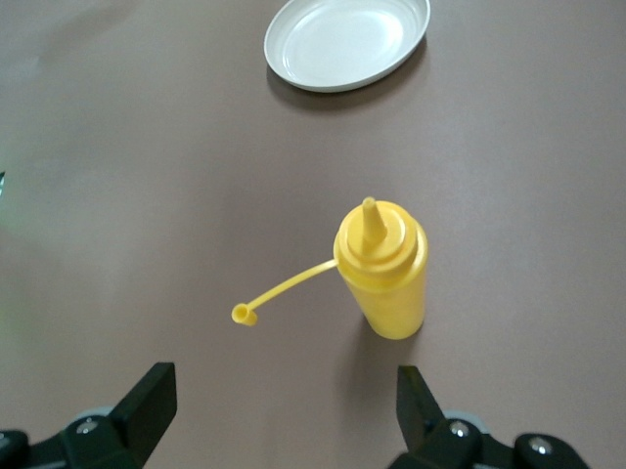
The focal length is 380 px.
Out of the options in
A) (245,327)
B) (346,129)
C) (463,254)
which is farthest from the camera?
(346,129)

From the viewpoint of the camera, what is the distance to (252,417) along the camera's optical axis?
0.303 meters

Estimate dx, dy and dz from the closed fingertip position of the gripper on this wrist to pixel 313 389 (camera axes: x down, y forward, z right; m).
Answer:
(0.062, 0.136, 0.009)

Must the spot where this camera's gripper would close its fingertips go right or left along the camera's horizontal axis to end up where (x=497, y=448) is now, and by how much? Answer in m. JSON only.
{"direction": "right", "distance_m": 0.060}

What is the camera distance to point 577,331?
0.268 metres

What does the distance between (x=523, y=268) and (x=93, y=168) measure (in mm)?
503

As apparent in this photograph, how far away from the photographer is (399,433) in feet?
0.888

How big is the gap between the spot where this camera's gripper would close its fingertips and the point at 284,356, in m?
0.160

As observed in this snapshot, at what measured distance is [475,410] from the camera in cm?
26.4

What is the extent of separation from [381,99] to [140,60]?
0.390 m

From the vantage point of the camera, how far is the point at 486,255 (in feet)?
1.011

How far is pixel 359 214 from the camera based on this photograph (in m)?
0.180

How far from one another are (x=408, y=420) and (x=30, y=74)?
2.596ft

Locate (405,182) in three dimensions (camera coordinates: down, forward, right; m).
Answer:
(-0.050, 0.355, 0.084)

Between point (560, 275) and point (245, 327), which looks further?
point (245, 327)

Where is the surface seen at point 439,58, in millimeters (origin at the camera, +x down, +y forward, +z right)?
(-194, 410, 136)

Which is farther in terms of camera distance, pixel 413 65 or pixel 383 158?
pixel 413 65

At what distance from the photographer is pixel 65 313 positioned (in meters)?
0.399

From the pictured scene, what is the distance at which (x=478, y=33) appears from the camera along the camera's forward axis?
412 mm

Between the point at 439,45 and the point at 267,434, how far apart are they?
42.7 cm

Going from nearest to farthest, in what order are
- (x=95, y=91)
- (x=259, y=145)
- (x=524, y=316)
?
(x=524, y=316) → (x=259, y=145) → (x=95, y=91)

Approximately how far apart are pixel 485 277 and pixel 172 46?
53.6 centimetres

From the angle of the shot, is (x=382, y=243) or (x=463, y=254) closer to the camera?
(x=382, y=243)

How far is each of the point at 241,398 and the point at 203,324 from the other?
0.077m

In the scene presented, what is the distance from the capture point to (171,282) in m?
0.379

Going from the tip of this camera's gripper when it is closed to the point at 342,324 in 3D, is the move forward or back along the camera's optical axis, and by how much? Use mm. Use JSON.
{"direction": "forward", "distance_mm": 152}

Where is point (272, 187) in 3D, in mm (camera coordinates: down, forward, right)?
(-51, 395, -45)
